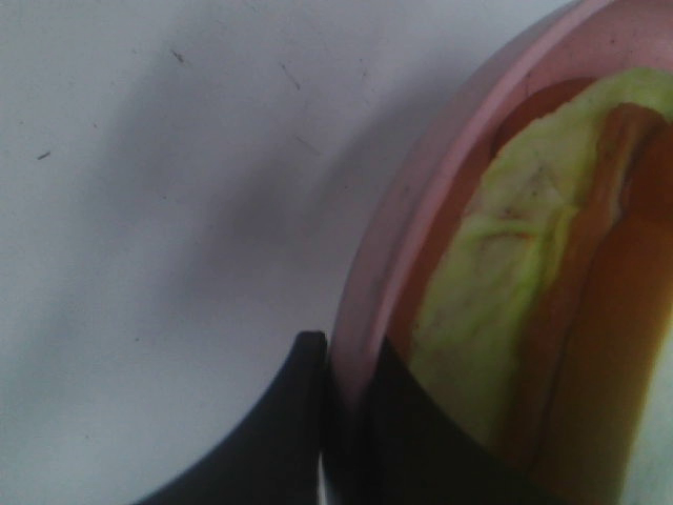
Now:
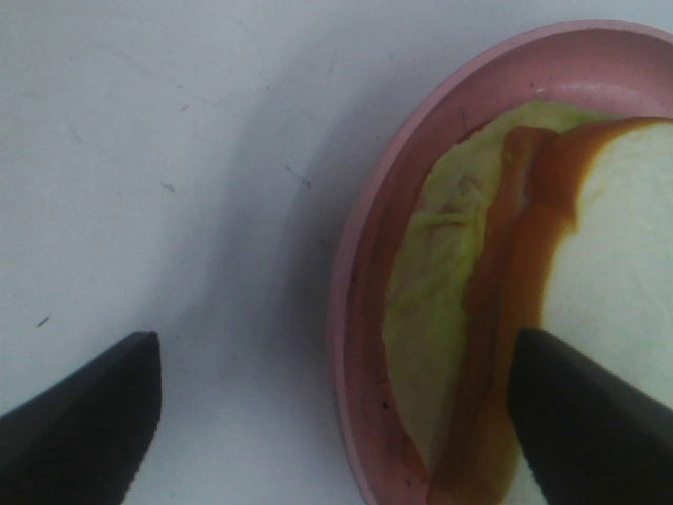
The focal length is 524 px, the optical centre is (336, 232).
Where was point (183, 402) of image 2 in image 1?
[162, 259]
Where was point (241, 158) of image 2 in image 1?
[246, 52]
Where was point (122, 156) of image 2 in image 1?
[142, 24]
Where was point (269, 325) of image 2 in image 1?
[246, 207]
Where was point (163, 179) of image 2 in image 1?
[175, 54]
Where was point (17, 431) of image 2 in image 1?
on the gripper
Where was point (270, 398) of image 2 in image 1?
[237, 270]
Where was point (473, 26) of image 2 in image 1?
out of view
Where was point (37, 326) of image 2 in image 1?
[41, 163]
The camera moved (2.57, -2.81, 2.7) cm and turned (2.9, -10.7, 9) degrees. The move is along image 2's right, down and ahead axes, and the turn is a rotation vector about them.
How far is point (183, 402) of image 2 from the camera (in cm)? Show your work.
Match in image 1: (162, 259)
Lens distortion: small
Without the rotation = (162, 259) rotated by (-2.9, 10.7, -9) degrees = (273, 302)
Shift in y = 302 - 402 = -100 px
Pixels from centre = 302 - 232 = 70 px
Depth = (focal length × move down - pixels from centre × move ahead) / shift = (524 × (-2.81) - 70 × 2.7) / (-100) = (-1472.44 - 189) / (-100) = -1661.44 / (-100) = 16.6 cm
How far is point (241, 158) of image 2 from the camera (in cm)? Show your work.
Match in image 1: (246, 52)
Lens distortion: small
Without the rotation = (246, 52) rotated by (-2.9, 10.7, -9) degrees = (321, 92)
Shift in x = 321 - 241 = 80 px
Pixels from centre = 321 - 336 = -15 px
Depth = (focal length × move right - pixels from centre × move ahead) / shift = (524 × 2.57 - (-15) × 2.7) / 80 = (1346.68 - (-40.5)) / 80 = 1387.18 / 80 = 17.3 cm
